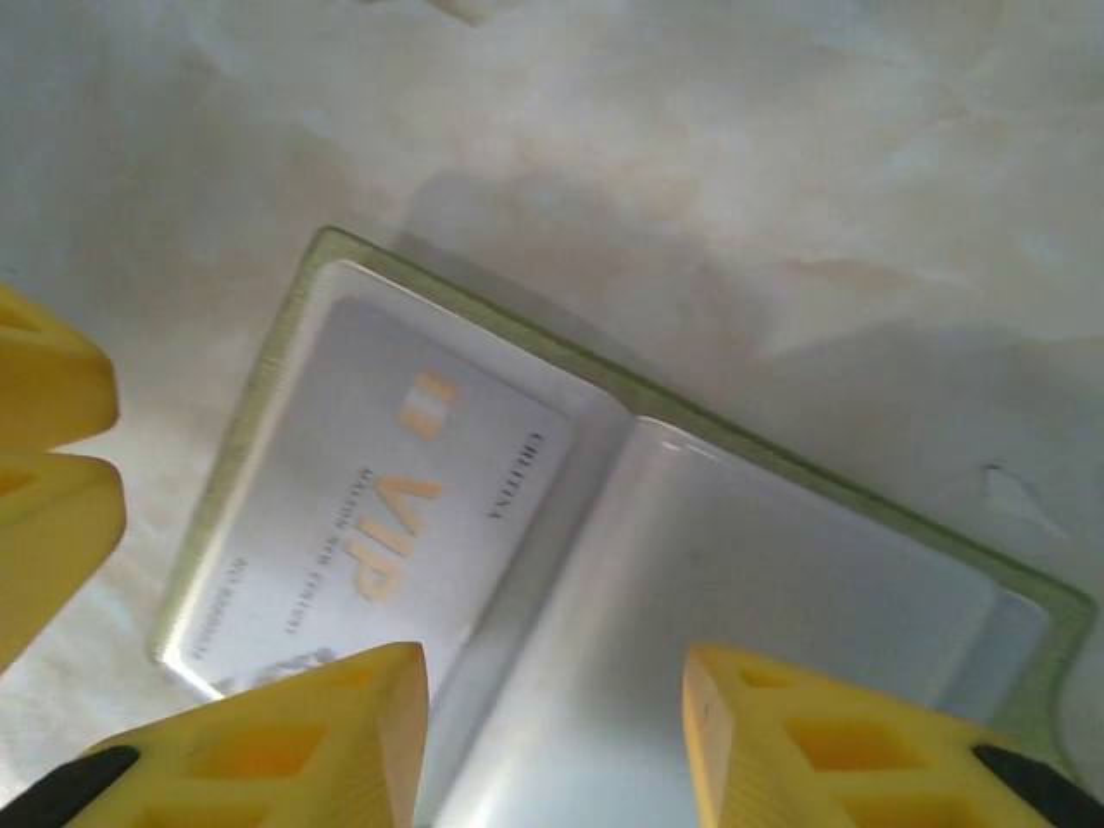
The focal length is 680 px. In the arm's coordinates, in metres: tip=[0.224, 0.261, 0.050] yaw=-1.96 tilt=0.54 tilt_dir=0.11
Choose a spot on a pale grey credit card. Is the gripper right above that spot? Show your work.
Pale grey credit card: pixel (407, 466)
Spot straight below the gripper: (600, 620)
Offset right in the picture ~ -0.037 m
Offset up in the picture ~ 0.028 m
Picture right, in the arm's axes = (cos(yaw), sin(yaw)) = (cos(-1.96), sin(-1.96)) = (-0.379, -0.925)
Picture up, in the arm's axes = (-sin(yaw), cos(yaw)) = (0.925, -0.379)
Move = offset right * picture right + offset up * picture up = -0.037 * (-0.379, -0.925) + 0.028 * (0.925, -0.379) = (0.040, 0.024) m
Target = tip + move = (0.224, 0.261) + (0.040, 0.024) = (0.264, 0.285) m
Length of the move = sqrt(0.040**2 + 0.024**2) = 0.047 m
Lined up (within 0.02 m)? 0.047 >= 0.02, so no
